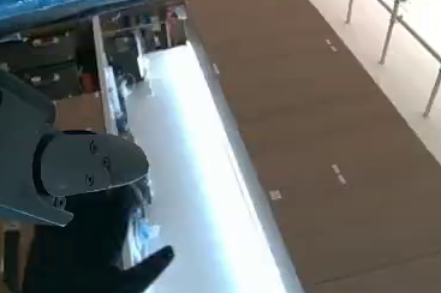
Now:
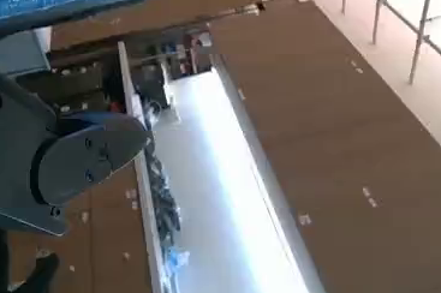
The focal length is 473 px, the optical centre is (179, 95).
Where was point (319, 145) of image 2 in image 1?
[291, 122]
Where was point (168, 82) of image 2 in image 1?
[142, 54]
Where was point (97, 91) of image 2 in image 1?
[70, 62]
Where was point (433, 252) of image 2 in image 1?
[397, 228]
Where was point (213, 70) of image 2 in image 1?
[188, 43]
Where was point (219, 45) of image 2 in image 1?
[195, 19]
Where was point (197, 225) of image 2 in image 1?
[168, 196]
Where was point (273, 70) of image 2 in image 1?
[248, 45]
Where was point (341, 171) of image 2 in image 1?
[312, 147]
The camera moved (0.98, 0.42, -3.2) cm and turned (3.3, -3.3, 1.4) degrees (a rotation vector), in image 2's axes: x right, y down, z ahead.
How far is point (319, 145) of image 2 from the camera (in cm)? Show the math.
Same point in image 1: (291, 122)
Lens distortion: small
Corrected for the turn = (291, 122) rotated by (-3.3, 3.3, -1.4) degrees = (322, 147)
Disparity in x = 322 - 319 = 3 px, too small to triangulate
Depth: about 271.4 cm
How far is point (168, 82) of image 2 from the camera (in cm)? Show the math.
Same point in image 1: (142, 54)
Lens distortion: small
Corrected for the turn = (142, 54) rotated by (-3.3, 3.3, -1.4) degrees = (169, 82)
Disparity in x = 169 - 168 = 1 px, too small to triangulate
Depth: about 362.3 cm
